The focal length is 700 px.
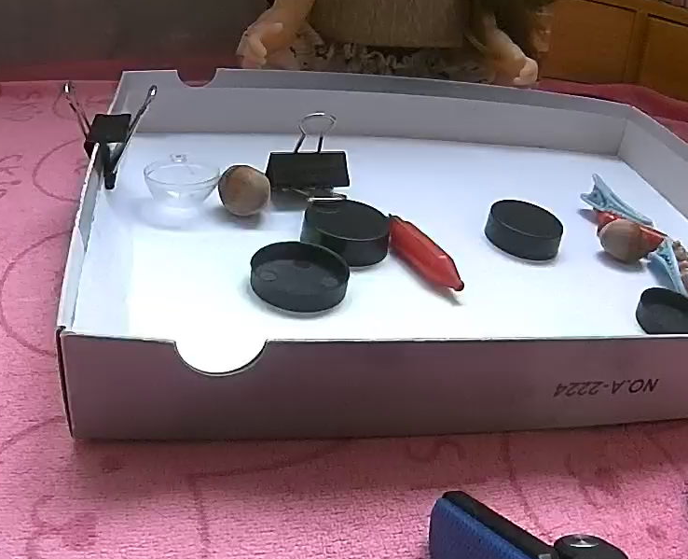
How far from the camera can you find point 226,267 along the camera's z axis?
245mm

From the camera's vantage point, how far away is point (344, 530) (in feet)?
0.520

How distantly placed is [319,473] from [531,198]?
0.214 m

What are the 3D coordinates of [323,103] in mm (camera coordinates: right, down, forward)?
(-9, -94, 365)

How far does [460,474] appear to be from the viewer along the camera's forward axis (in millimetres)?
178

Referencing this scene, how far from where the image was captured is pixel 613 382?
190 millimetres

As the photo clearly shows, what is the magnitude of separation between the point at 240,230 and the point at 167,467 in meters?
0.122

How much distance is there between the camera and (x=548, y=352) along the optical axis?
178 mm

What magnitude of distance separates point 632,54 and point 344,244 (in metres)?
0.424

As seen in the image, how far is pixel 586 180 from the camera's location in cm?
37.2

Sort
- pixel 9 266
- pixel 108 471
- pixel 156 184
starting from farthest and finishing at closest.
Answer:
1. pixel 156 184
2. pixel 9 266
3. pixel 108 471

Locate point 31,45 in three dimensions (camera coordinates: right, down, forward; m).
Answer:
(-0.206, -0.165, 0.422)

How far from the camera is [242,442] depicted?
177 millimetres

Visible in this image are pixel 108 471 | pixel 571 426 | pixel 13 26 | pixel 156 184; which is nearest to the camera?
pixel 108 471

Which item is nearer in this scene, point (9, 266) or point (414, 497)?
point (414, 497)

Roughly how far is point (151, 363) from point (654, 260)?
23.3 cm

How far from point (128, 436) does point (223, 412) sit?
0.026m

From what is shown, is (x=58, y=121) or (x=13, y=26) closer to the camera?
(x=58, y=121)

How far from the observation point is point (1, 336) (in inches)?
7.88

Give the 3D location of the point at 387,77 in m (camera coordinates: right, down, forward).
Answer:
(0.026, -0.108, 0.367)

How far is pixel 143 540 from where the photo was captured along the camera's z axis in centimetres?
14.7

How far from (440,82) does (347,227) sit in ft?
0.502

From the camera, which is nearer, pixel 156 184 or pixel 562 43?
pixel 156 184
